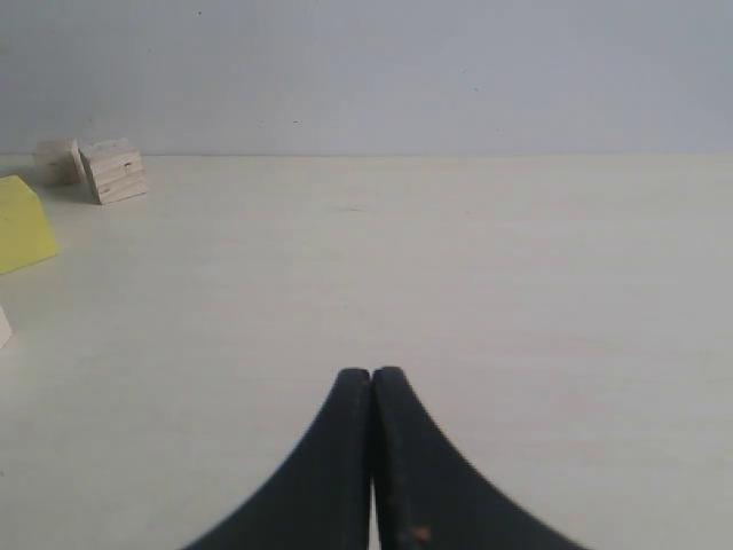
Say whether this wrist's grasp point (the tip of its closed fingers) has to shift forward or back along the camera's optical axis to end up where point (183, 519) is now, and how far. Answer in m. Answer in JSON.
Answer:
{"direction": "forward", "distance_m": 0.172}

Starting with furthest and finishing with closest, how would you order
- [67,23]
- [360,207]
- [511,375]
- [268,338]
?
1. [67,23]
2. [360,207]
3. [268,338]
4. [511,375]

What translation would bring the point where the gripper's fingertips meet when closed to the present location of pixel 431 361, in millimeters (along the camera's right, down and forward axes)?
(44, 40, 263)

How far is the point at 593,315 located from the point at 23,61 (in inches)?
25.98

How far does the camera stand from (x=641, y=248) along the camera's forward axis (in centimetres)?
50.4

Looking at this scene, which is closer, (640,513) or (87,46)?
(640,513)

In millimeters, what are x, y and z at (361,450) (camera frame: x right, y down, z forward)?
(-1, 30, 85)

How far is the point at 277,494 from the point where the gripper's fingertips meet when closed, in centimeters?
5.0

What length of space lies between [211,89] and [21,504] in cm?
47.9

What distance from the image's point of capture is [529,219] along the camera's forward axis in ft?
1.808

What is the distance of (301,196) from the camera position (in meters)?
0.598

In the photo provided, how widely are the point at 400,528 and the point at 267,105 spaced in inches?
25.25

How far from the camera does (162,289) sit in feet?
1.513

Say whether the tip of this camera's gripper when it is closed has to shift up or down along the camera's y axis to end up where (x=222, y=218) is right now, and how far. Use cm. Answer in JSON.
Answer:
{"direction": "up", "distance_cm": 6.9}

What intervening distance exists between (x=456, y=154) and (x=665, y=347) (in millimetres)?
357

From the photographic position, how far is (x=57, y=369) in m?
0.385

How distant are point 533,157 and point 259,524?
2.180ft

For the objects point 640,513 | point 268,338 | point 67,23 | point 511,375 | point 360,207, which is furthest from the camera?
point 67,23

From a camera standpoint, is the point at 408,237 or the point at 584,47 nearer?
the point at 408,237

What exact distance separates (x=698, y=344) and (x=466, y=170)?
12.69 inches

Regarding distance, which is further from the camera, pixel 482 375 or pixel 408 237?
pixel 408 237

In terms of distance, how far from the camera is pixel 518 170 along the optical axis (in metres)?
0.647

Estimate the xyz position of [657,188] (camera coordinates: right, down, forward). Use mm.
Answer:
(311, -69, 604)

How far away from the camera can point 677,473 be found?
1.008ft

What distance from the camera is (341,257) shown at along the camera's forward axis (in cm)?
49.8

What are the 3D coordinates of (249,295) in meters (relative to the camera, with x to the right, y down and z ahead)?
(-0.093, 0.033, 0.452)

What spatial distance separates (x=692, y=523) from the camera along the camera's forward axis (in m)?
0.283
